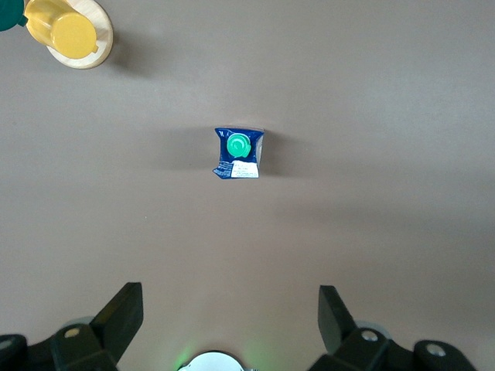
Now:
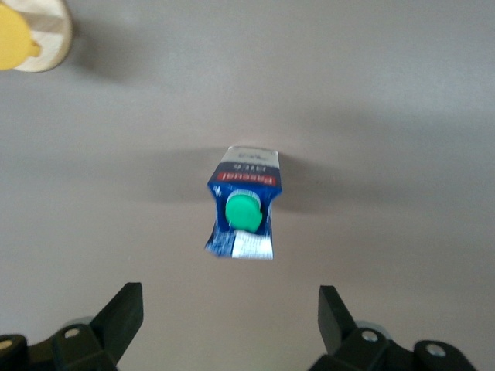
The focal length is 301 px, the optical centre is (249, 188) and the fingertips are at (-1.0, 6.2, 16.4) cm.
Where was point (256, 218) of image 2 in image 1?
[247, 148]
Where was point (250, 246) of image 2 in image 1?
[243, 170]
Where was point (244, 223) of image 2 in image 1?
[239, 153]
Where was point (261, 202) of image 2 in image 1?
[250, 140]
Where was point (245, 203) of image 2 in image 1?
[240, 140]
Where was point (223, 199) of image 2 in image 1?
[225, 139]
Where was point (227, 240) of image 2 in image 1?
[227, 167]
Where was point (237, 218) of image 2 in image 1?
[235, 149]
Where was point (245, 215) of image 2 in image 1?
[240, 147]
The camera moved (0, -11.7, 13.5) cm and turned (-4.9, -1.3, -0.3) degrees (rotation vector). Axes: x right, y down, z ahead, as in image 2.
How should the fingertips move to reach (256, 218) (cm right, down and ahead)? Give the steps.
Same point in image 1: (247, 148)
Lens distortion: small
With the camera's turn undone = (247, 148) rotated by (4.9, 1.3, 0.3) degrees = (254, 121)
Disparity in y = 121 - 218 = -97 px
Pixels from centre = 121 - 188 = -67 px
Depth = (focal length * move down - pixels from centre * move ahead) / disparity = (301 * (-11.7) - (-67) * 13.5) / (-97) = (-3521.7 - (-904.5)) / (-97) = -2617.2 / (-97) = 27.0 cm
Right of the camera = (x - centre x) * depth / focal length = (256 - 249) * 27.0 / 301 = 0.6 cm
Down from the camera = (y - centre y) * depth / focal length = (218 - 188) * 27.0 / 301 = 2.7 cm
Offset = (right, down, depth) - fingertips = (0.6, 2.7, 27.0) - (-1.0, 6.2, 16.4) = (1.6, -3.5, 10.6) cm
Would the fingertips close on that exact spot? no
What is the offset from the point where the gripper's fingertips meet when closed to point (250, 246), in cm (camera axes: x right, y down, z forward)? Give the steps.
Same point in image 1: (243, 170)
Lens distortion: small
With the camera's turn undone = (243, 170) rotated by (4.9, 1.3, 0.3) degrees = (250, 144)
Disparity in y = 144 - 246 = -102 px
Pixels from centre = 144 - 188 = -44 px
Depth = (focal length * move down - pixels from centre * move ahead) / disparity = (301 * (-11.7) - (-44) * 13.5) / (-102) = (-3521.7 - (-594)) / (-102) = -2927.7 / (-102) = 28.7 cm
Right of the camera = (x - centre x) * depth / focal length = (250 - 249) * 28.7 / 301 = 0.1 cm
Down from the camera = (y - centre y) * depth / focal length = (246 - 188) * 28.7 / 301 = 5.5 cm
Offset = (right, down, depth) - fingertips = (0.1, 5.5, 28.7) - (-1.0, 6.2, 16.4) = (1.1, -0.7, 12.3) cm
Would the fingertips close on that exact spot? no
